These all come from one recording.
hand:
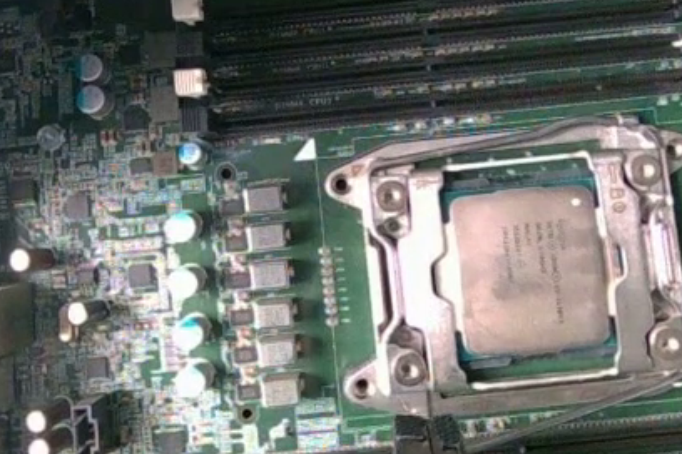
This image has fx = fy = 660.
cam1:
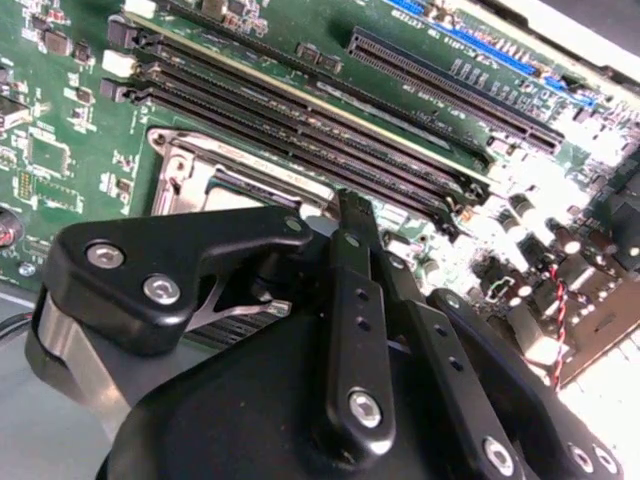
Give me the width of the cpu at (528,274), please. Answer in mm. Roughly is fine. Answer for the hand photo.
39mm.
